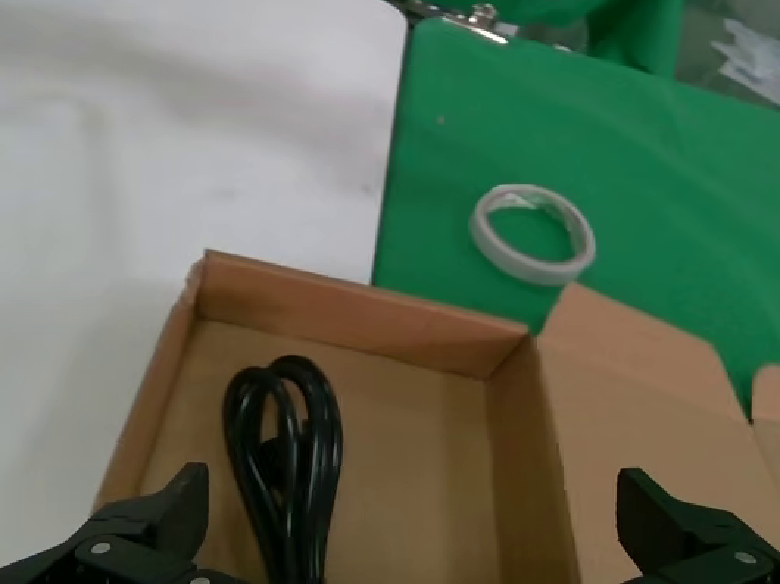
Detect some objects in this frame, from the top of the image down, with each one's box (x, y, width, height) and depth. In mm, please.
white tape roll: [469, 184, 127, 101], 400 mm
coiled black cable: [224, 356, 119, 228], 241 mm

